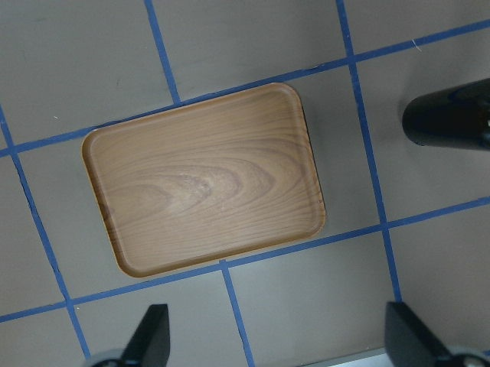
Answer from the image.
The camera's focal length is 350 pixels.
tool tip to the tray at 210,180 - 35.1 cm.
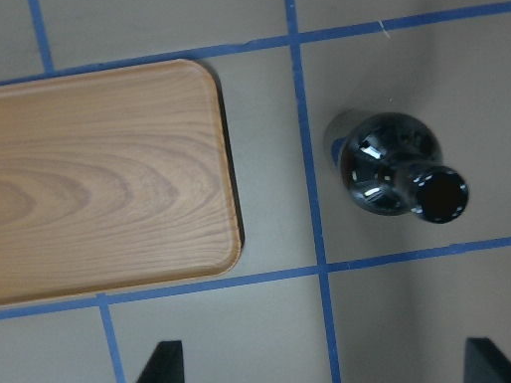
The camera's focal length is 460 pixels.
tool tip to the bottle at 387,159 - 17.7 cm.
